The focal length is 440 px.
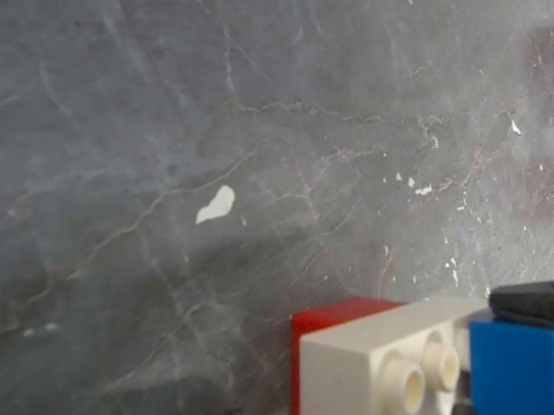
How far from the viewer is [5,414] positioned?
0.08 m

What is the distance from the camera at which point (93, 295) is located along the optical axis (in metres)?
0.09

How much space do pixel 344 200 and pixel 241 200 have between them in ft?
0.13

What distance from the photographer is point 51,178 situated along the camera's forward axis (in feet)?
0.27

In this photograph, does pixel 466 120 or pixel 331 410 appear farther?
pixel 466 120

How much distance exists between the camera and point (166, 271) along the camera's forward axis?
3.81 inches

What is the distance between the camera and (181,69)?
9.9 cm

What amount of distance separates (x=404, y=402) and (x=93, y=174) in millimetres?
71

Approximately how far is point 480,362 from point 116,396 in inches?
3.04

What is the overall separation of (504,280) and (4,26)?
234 mm

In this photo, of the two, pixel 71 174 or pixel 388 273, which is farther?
pixel 388 273

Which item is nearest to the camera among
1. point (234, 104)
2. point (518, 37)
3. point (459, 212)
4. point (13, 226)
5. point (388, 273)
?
point (13, 226)

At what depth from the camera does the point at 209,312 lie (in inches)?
4.08

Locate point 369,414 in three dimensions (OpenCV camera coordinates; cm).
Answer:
(1.7, 3.5, 8.0)

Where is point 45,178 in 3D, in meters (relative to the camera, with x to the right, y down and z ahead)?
(-0.039, -0.005, 0.082)

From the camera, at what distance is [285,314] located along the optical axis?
11.8 centimetres

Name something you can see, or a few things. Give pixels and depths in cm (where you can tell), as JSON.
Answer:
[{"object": "white brick", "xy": [354, 407], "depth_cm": 8.3}, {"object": "red brick", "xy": [335, 312]}]

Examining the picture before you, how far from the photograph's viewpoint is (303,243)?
124mm
